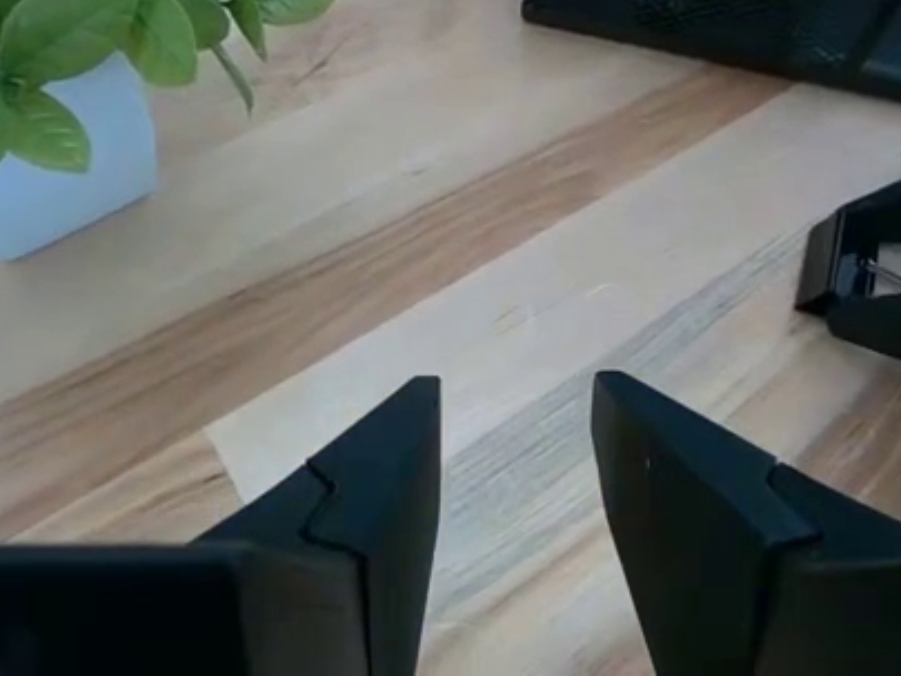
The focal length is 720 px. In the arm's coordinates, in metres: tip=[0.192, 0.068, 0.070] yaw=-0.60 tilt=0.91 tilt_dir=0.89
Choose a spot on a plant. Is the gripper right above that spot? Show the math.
Plant: pixel (3, 12)
Spot straight below the gripper: (463, 536)
Offset right in the picture: about -0.095 m
Offset up in the picture: about 0.072 m
Picture right, in the arm's axes = (cos(yaw), sin(yaw)) = (cos(-0.60), sin(-0.60)) = (0.825, -0.565)
Picture up, in the arm's axes = (-sin(yaw), cos(yaw)) = (0.565, 0.825)
Move = offset right * picture right + offset up * picture up = -0.095 * (0.825, -0.565) + 0.072 * (0.565, 0.825) = (-0.038, 0.113) m
Goal = tip + move = (0.192, 0.068) + (-0.038, 0.113) = (0.154, 0.181) m
Length of the move = sqrt((-0.038)^2 + 0.113^2) = 0.119 m
Lined up (within 0.02 m)? 0.119 >= 0.02, so no
